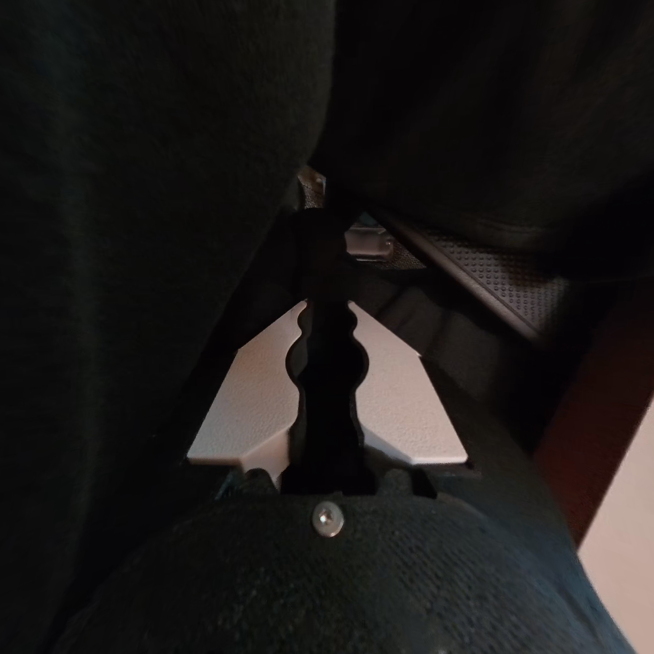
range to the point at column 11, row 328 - 0.035 metres.
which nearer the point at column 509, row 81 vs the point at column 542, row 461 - The point at column 509, row 81.
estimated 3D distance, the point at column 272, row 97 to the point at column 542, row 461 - 0.144 metres.
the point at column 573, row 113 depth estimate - 0.074 metres.
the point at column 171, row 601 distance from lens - 0.041 metres.
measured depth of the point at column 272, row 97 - 0.050 metres.
